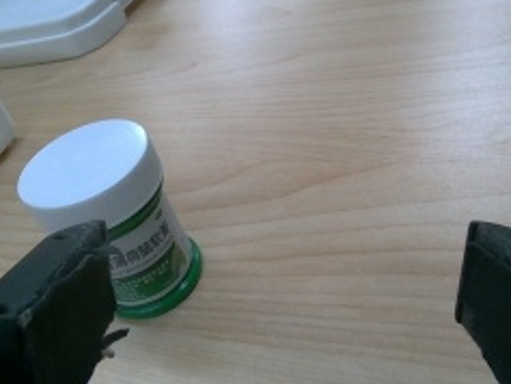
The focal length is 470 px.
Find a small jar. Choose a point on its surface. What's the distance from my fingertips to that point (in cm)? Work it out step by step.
Where the fingertips would meet: at (284, 249), depth ~ 11.2 cm
Small jar: at (91, 177), depth ~ 12.6 cm
Ahead = object depth - fingertip depth = 12.6 - 11.2 = 1.4 cm
Right of the fingertips ~ -5.1 cm
Down from the fingertips ~ -1.8 cm
Distance = sqrt(ahead**2 + right**2 + down**2) = sqrt(1.4**2 + (-5.1)**2 + (-1.8)**2) = 5.6 cm
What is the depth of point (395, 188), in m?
0.17
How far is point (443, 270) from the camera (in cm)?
14.2
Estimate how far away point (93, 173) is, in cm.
12.8
